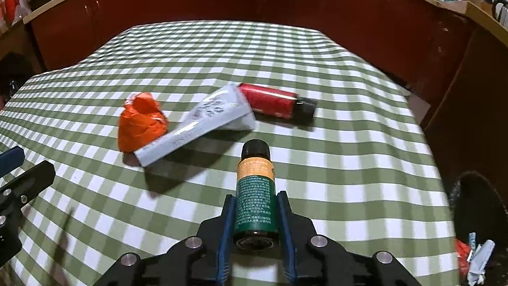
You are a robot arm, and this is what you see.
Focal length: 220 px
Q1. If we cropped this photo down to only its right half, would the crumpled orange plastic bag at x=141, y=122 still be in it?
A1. No

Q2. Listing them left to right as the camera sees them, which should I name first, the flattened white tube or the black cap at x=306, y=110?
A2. The flattened white tube

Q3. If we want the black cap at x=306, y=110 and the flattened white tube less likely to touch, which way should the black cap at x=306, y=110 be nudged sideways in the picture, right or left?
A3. Right

